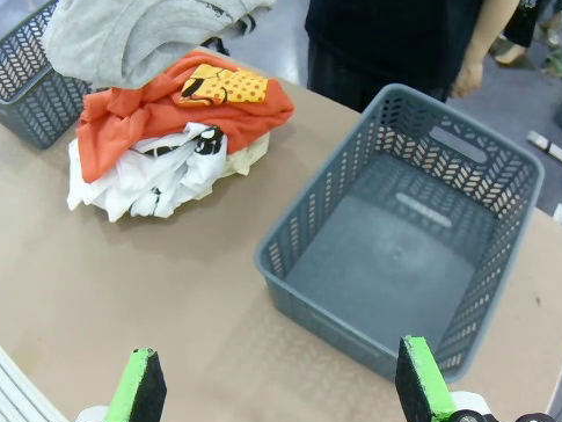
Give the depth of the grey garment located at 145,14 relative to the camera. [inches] Approximately 12.0 inches.
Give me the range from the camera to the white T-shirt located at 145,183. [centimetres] Approximately 48.7 centimetres.
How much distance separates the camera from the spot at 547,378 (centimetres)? Approximately 42.7 centimetres.
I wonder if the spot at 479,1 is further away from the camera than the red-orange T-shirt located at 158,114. Yes.
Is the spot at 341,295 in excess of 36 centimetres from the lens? Yes.
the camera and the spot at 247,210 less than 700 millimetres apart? Yes.
